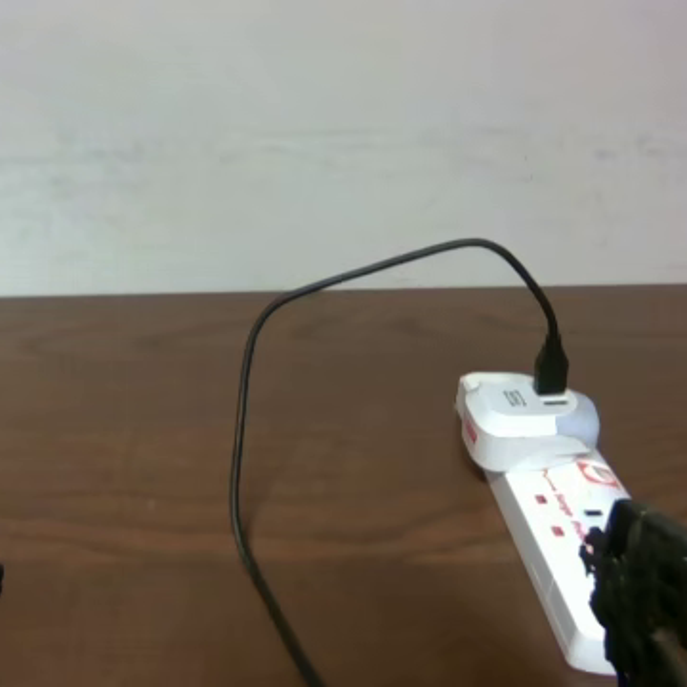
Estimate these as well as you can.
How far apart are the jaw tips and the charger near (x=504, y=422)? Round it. ~27 centimetres
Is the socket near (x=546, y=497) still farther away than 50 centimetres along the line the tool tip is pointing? No
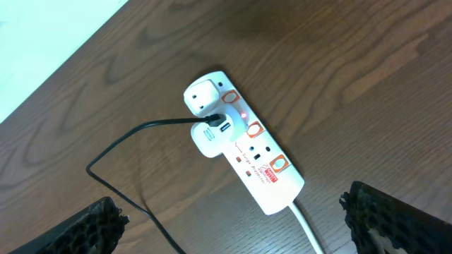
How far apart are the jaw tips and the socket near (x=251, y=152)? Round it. ~21 centimetres
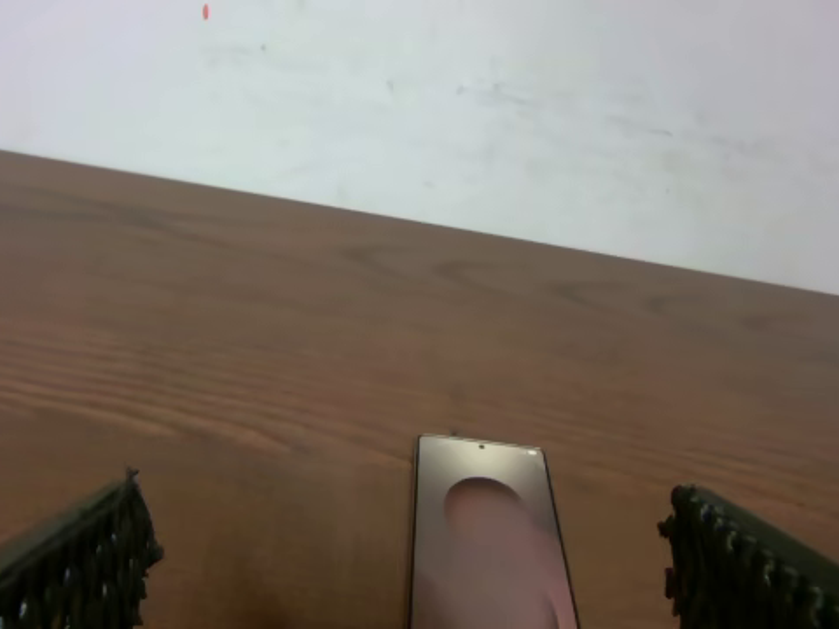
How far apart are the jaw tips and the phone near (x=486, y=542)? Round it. ~21 centimetres
